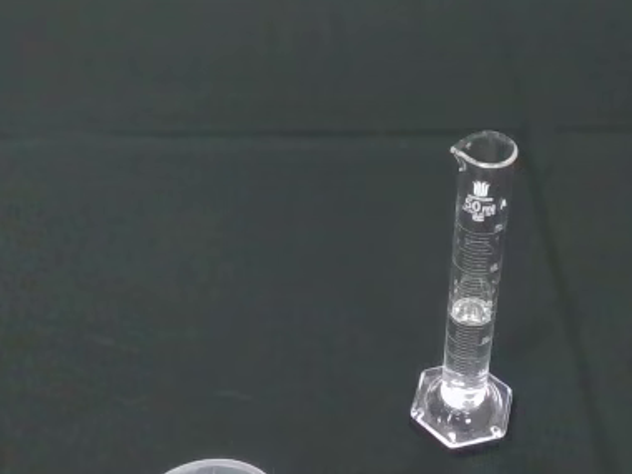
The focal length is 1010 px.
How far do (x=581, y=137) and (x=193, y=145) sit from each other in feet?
1.00

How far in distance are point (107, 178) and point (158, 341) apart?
6.72 inches

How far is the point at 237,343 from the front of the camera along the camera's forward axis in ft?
2.13

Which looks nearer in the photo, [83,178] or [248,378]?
[248,378]

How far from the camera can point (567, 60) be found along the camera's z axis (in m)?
0.87

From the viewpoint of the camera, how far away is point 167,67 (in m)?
0.88

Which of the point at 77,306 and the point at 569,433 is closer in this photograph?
the point at 569,433

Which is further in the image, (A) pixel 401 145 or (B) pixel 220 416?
(A) pixel 401 145

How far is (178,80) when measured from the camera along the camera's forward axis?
0.86m

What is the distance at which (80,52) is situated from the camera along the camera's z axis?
0.90 meters

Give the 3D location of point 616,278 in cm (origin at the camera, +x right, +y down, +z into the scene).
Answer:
(20.2, 2.8, 68.0)

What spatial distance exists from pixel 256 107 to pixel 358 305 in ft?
0.77

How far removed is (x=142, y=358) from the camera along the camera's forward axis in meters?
0.64

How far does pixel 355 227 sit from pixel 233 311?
4.43 inches

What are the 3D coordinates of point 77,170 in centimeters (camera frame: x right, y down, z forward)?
(-18.0, -5.1, 78.0)

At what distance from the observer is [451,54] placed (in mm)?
880

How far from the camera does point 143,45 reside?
90.2cm

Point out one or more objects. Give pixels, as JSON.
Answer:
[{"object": "clear glass graduated cylinder", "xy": [473, 290]}]
